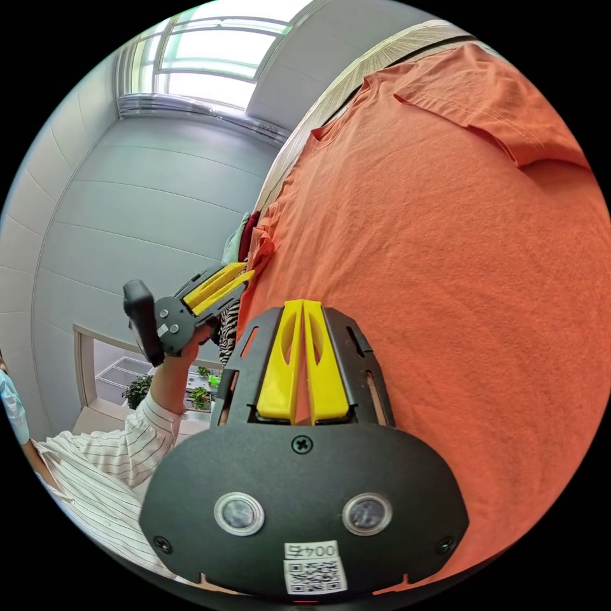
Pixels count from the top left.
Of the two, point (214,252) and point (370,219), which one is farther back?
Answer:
Point (214,252) is deeper.
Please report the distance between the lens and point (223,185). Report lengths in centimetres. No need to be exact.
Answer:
143 cm from the camera.
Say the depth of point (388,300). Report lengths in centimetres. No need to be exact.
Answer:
Point (388,300) sits about 10 cm away.
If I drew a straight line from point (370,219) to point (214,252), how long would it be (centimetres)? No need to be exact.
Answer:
Roughly 169 cm in a straight line.
